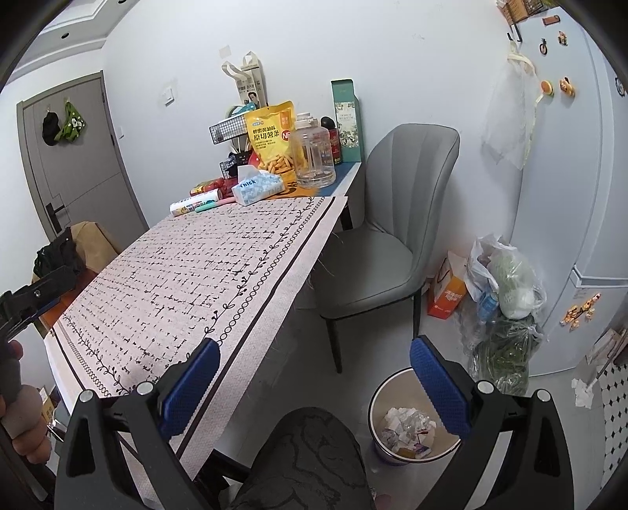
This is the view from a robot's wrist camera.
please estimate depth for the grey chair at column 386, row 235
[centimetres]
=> approx. 96.8 centimetres
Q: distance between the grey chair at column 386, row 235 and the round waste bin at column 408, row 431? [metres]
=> approx. 0.743 metres
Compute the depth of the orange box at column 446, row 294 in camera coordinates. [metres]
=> approx. 0.984 metres
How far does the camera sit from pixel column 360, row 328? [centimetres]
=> approx. 114.3 centimetres
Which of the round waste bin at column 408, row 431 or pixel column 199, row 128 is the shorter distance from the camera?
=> the round waste bin at column 408, row 431
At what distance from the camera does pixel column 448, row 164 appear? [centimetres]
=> approx. 53.1 centimetres
